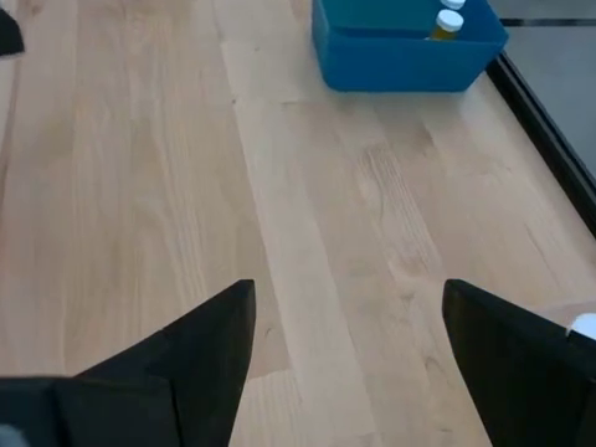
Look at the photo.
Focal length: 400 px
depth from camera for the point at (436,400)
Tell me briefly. 269 millimetres.
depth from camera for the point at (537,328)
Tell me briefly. 73 millimetres.
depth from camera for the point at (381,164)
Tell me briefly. 371 millimetres.
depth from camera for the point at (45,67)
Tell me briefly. 383 millimetres.
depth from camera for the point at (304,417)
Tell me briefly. 254 millimetres.
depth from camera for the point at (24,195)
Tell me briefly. 312 millimetres.
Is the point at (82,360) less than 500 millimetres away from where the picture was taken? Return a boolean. True
